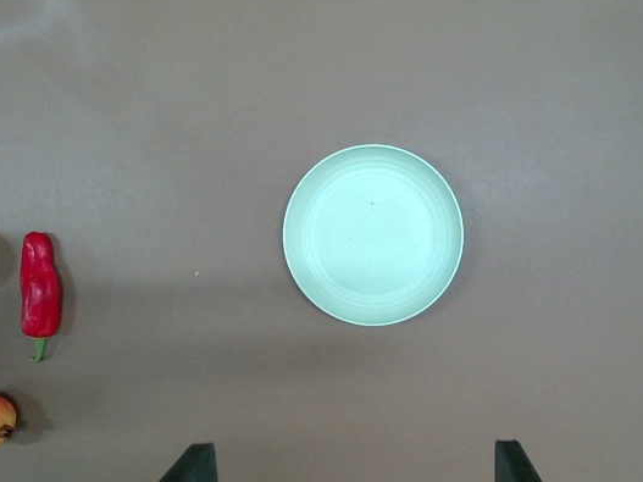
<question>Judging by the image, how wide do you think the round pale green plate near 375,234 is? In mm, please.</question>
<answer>227 mm</answer>
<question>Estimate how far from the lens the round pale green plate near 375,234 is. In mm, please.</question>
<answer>607 mm</answer>
